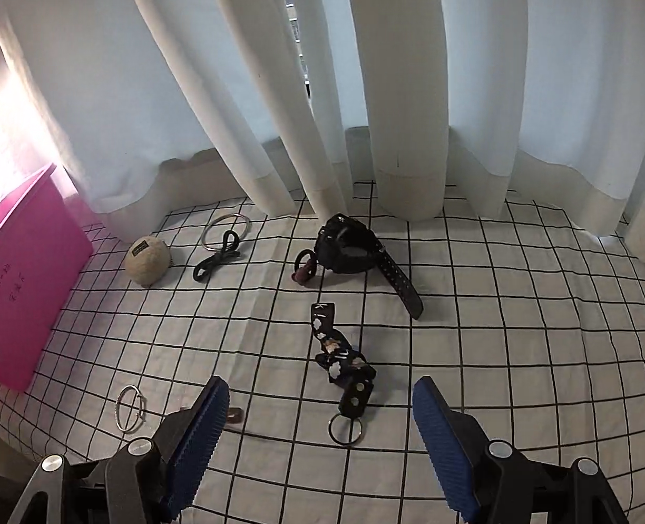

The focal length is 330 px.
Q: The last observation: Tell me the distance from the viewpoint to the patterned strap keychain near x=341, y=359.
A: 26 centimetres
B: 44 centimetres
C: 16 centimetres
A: A
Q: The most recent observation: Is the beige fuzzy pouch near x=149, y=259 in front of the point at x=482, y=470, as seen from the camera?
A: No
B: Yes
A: A
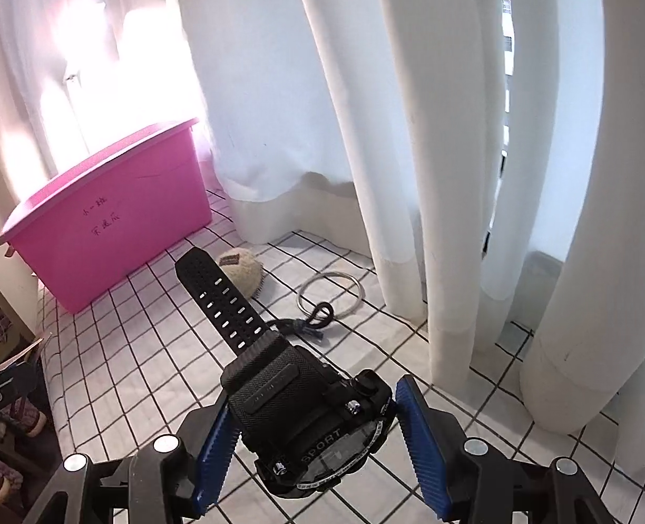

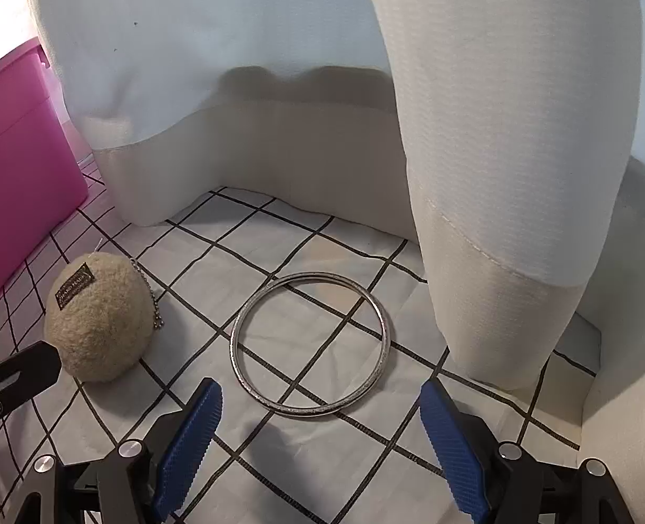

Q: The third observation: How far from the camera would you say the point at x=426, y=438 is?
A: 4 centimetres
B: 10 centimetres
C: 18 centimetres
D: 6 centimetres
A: B
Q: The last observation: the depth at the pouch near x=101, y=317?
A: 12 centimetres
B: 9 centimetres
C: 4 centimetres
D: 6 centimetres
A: A
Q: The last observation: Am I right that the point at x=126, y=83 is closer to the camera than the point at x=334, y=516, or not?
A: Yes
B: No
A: B
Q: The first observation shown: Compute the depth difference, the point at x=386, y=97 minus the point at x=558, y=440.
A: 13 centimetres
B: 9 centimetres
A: B
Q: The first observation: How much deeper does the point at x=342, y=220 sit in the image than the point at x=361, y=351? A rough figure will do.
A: 4 centimetres
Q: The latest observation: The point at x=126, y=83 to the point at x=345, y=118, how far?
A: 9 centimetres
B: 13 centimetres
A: B
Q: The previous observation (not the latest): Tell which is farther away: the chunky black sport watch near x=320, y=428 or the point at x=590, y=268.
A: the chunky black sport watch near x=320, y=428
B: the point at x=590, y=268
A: B
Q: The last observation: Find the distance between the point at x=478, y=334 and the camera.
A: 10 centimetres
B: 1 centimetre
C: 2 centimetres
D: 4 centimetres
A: A
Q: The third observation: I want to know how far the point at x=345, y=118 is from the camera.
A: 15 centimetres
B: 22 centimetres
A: A
